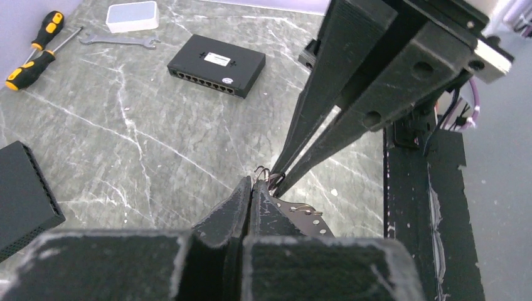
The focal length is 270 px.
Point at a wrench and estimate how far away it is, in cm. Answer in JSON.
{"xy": [93, 37], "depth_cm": 57.5}
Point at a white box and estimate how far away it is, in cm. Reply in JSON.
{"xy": [132, 17], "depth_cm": 58.3}
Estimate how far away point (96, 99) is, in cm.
49.5
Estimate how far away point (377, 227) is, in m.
0.380
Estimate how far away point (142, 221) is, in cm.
38.5
